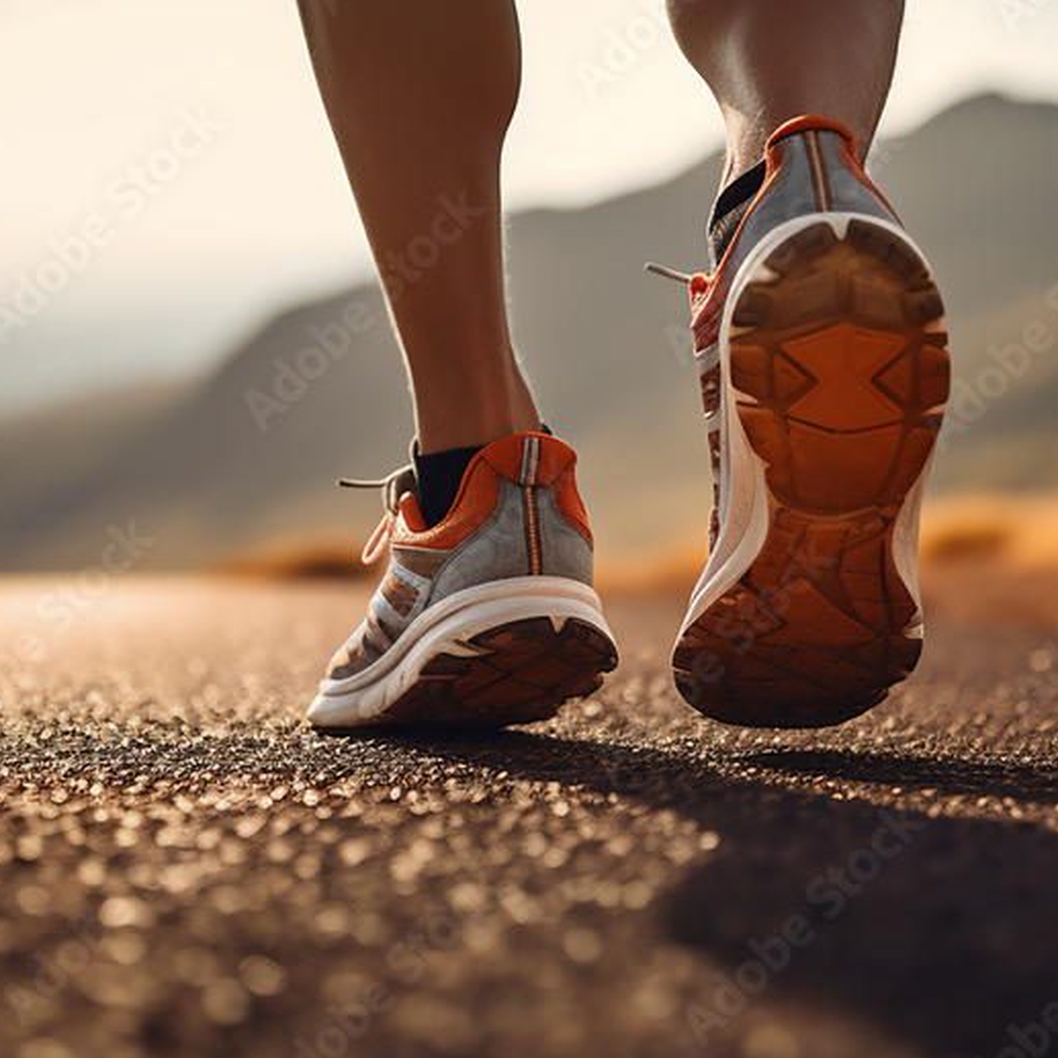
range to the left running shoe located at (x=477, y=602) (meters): 0.852
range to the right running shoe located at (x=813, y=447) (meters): 0.744
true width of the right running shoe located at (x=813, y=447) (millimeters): 98
